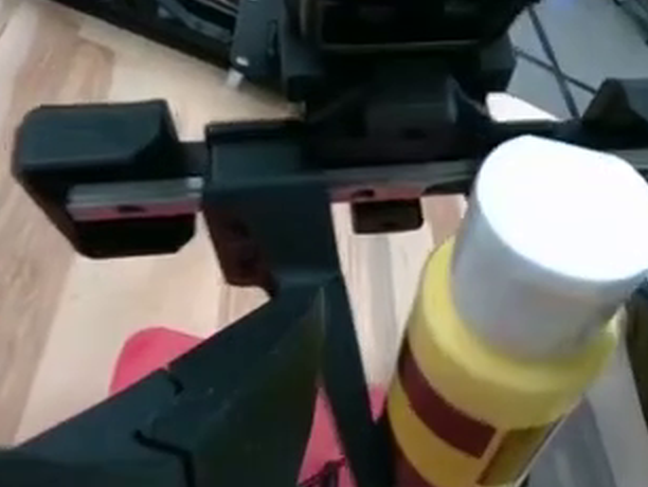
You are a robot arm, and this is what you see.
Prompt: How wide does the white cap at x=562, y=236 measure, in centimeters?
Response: My estimate is 2.5cm.

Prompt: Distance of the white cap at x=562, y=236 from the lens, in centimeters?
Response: I'd estimate 9.0cm.

